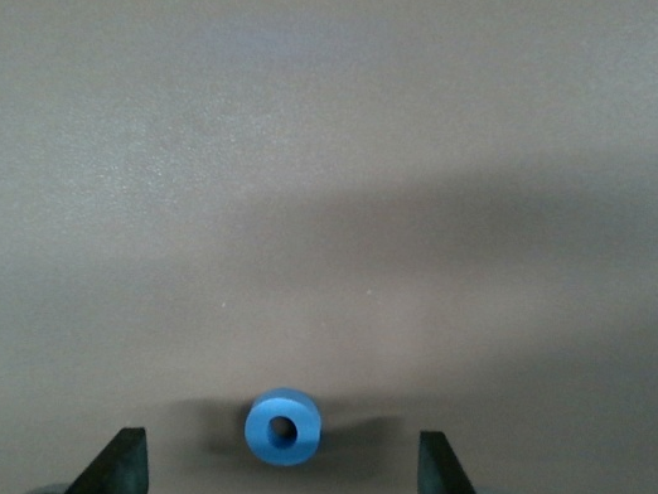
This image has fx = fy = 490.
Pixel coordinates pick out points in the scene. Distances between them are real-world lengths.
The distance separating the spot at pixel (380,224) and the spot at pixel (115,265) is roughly 9 cm.
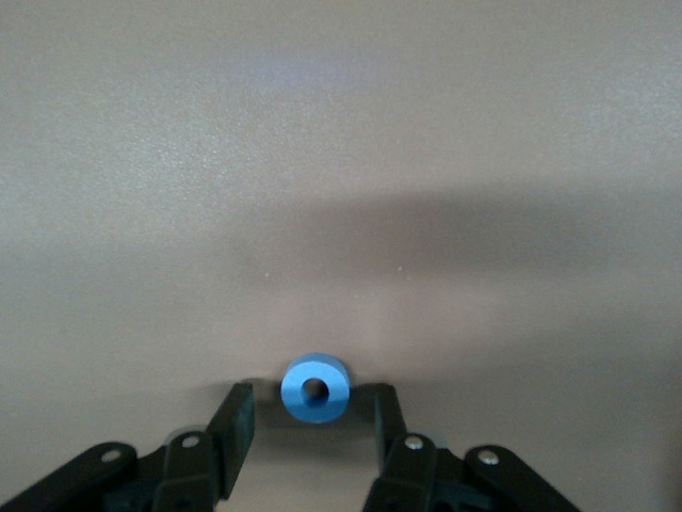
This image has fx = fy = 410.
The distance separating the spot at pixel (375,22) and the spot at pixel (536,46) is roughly 5 cm.
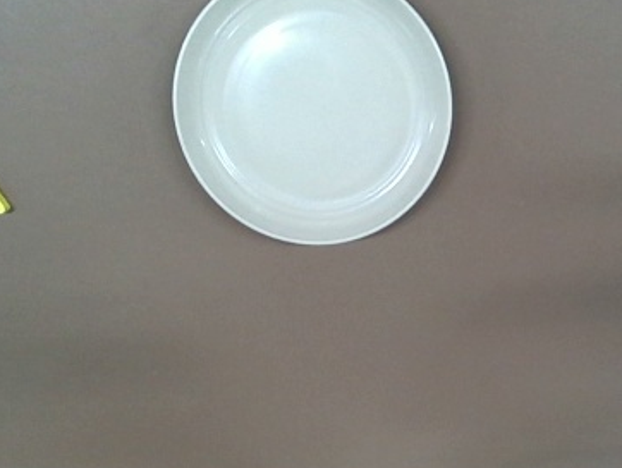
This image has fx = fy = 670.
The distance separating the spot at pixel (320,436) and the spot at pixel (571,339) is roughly 23 cm.
